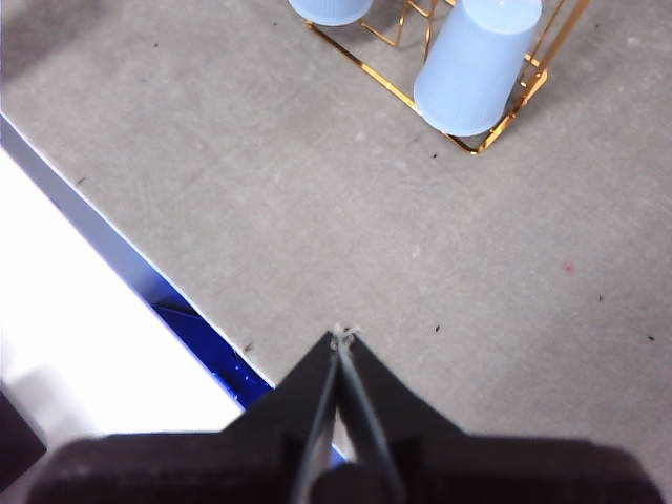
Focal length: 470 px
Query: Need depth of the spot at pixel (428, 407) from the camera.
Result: 8.9 cm
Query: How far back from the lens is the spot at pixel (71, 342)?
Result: 38.6 cm
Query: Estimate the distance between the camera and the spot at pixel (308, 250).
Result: 42.4 cm
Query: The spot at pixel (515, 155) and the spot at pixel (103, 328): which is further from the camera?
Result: the spot at pixel (515, 155)
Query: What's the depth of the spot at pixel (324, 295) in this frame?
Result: 41.3 cm
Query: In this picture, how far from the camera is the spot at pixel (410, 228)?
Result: 43.4 cm
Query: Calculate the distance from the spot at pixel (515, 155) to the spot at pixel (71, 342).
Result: 42.6 cm
